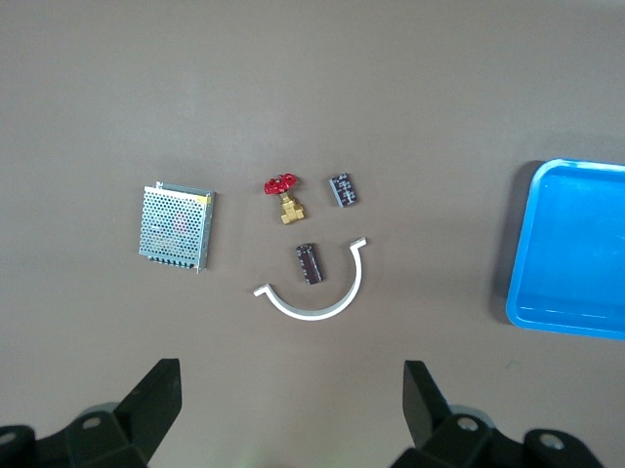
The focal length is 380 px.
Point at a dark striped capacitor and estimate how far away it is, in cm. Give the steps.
Position in the image: (311, 264)
Endpoints: (304, 243), (315, 284)
Apparent size = √((315 - 304)² + (284 - 243)²) = 42 px
Physical size ≈ 6.7 cm
Depth = focal length · physical size / apparent size = 380 · 6.7 / 42 = 60.6 cm
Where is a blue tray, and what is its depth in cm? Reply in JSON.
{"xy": [520, 264], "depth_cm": 57.2}
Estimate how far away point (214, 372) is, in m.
0.671
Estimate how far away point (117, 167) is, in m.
0.616
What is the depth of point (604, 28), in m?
0.542
